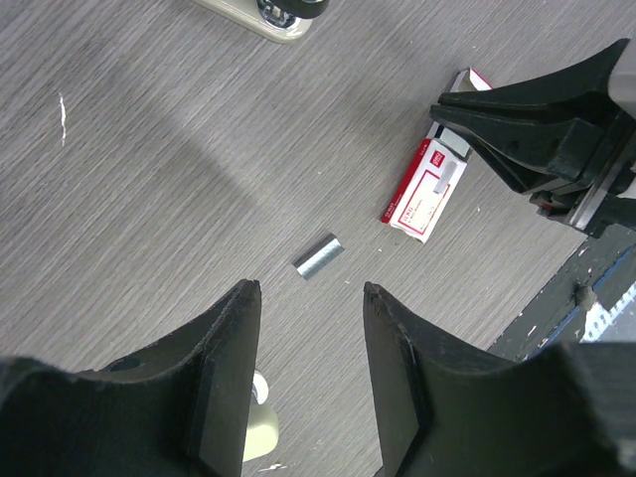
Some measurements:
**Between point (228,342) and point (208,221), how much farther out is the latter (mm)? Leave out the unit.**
149

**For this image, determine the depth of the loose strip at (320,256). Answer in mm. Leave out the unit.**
275

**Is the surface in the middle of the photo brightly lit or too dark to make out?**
It is well lit.

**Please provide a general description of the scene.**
A small silver-grey strip lies on a greyish wood-grain surface, with black gripper fingers in the foreground. At the right, another black gripper reaches over a small red and white box. A pale yellow-green object is partly hidden near the bottom, and part of a beige and black object is visible at the top.

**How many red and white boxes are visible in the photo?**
One.

